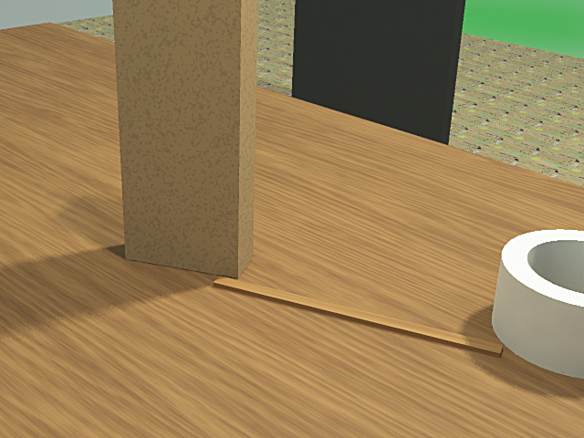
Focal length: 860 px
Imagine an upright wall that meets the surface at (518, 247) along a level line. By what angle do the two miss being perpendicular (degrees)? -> approximately 0°
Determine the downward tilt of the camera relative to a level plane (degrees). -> approximately 25°
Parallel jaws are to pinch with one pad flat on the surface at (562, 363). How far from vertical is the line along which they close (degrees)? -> approximately 90°
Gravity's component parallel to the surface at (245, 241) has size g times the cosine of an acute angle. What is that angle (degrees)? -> approximately 0°
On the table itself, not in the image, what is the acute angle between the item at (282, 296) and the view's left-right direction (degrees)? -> approximately 23°
